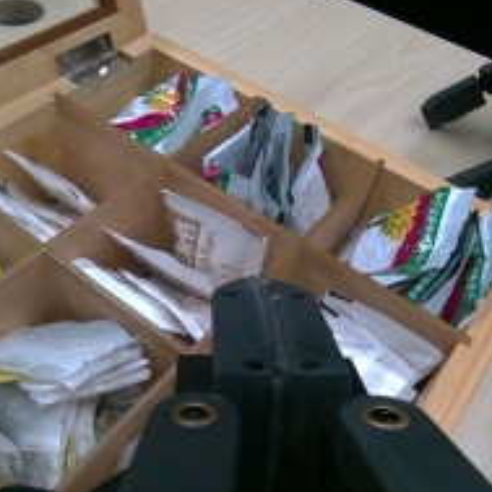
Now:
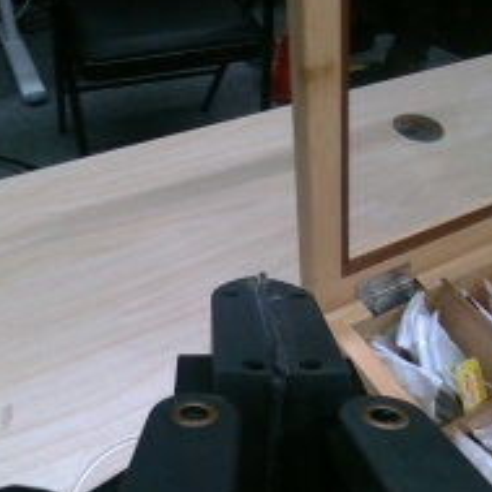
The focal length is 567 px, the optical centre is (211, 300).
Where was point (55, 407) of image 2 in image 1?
out of view
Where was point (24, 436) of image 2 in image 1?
out of view
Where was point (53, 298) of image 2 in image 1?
out of view
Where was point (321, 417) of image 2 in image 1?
on the gripper
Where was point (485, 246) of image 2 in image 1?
out of view
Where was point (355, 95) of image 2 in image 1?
out of view
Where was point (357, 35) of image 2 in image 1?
out of view
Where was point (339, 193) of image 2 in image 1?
out of view
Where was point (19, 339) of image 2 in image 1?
out of view
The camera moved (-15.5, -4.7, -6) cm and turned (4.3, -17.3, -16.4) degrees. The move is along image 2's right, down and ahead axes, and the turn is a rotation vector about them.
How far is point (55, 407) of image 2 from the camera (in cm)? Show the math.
Same point in image 1: out of view, so can't triangulate
Estimated depth: about 33.9 cm
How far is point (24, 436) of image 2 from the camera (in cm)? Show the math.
Same point in image 1: out of view, so can't triangulate
Estimated depth: about 32.6 cm
